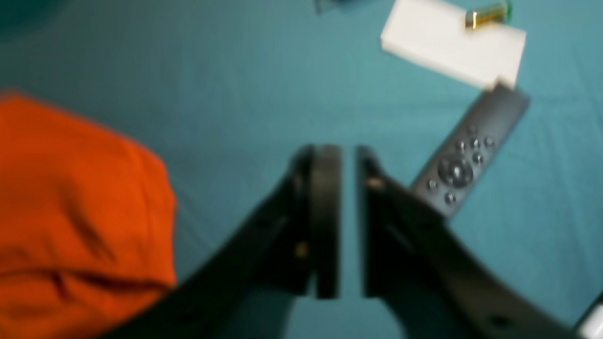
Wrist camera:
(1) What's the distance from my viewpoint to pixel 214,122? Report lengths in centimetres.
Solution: approximately 29.9 cm
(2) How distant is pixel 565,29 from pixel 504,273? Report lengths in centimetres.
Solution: approximately 27.7 cm
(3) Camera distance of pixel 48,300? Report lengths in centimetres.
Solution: approximately 23.0 cm
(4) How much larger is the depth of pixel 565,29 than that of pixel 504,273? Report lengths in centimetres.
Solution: approximately 9.0 cm
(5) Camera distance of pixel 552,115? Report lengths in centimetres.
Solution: approximately 31.2 cm
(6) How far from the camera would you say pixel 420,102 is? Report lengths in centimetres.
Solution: approximately 31.4 cm
